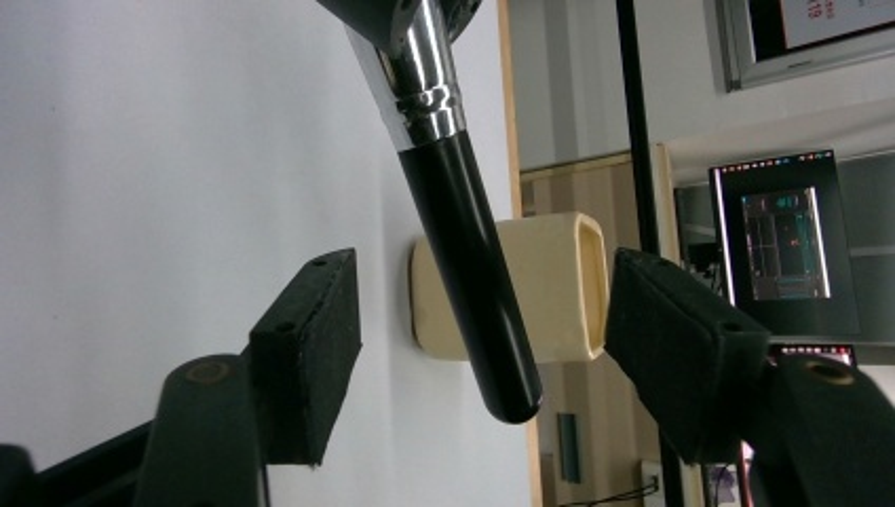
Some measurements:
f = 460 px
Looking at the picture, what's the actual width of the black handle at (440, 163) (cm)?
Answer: Just about 1.5 cm.
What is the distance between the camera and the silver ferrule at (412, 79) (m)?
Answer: Looks like 0.093 m.
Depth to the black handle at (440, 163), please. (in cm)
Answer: I'd say 9.9 cm.
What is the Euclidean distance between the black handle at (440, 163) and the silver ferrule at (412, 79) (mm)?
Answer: My estimate is 18 mm.
